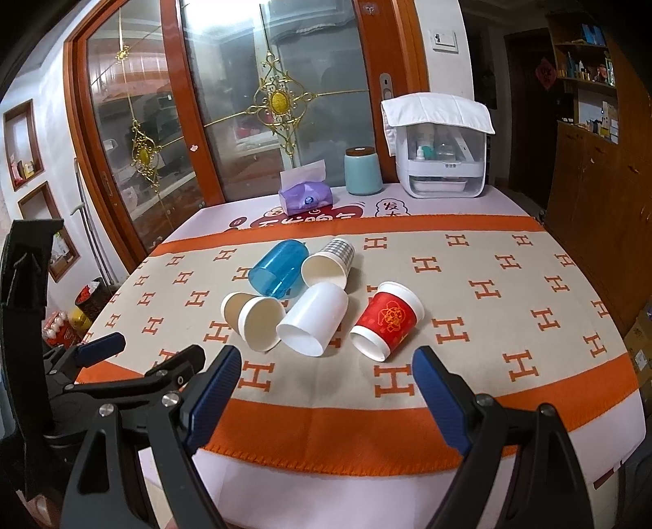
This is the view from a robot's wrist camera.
If you average the pixel positions of the blue plastic cup at (278, 269) and the red cup at (387, 320), is the result to the right or left of the red cup at (387, 320)?
Answer: Left.
Counting items across the picture from one side, which side, left or right, should you count from for the blue plastic cup at (278, 269) to be counted after the red cup at (387, 320)?
Answer: Right.
